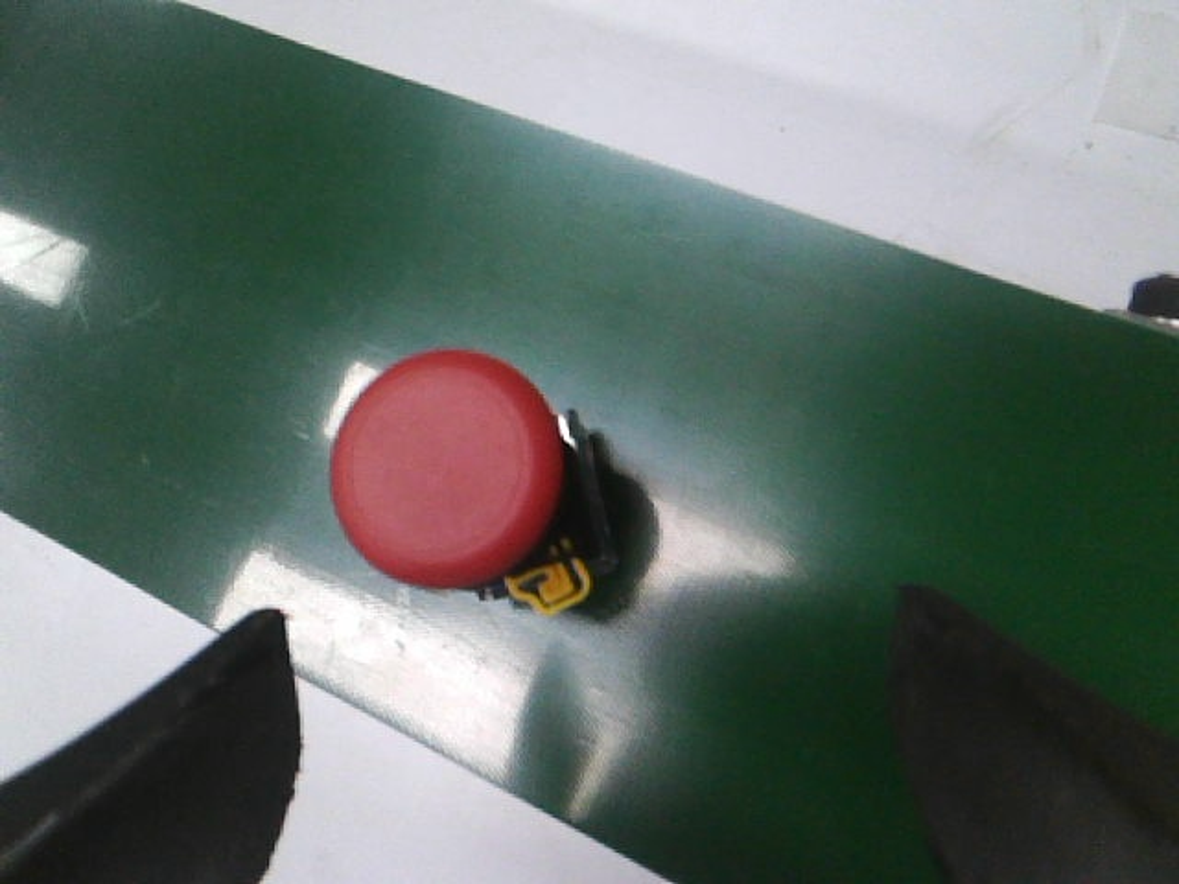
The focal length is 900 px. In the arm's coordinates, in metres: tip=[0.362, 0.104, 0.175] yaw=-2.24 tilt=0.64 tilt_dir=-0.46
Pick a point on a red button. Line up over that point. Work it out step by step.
Red button: at (448, 465)
Spot straight below the gripper: (666, 669)
Error right in the picture ≈ -0.026 m
Error up in the picture ≈ 0.031 m
Picture right, in the arm's axes = (cos(yaw), sin(yaw)) = (cos(-2.24), sin(-2.24)) = (-0.620, -0.784)
Picture up, in the arm's axes = (-sin(yaw), cos(yaw)) = (0.784, -0.620)
Move = error right × picture right + error up × picture up = -0.026 × (-0.620, -0.784) + 0.031 × (0.784, -0.620) = (0.040, 0.001) m
New position = tip + move = (0.362, 0.104) + (0.040, 0.001) = (0.402, 0.105) m
Length of the move = √(0.040² + 0.001²) = 0.040 m
Already lined up (within 0.02 m)? 0.040 ≥ 0.02, so no
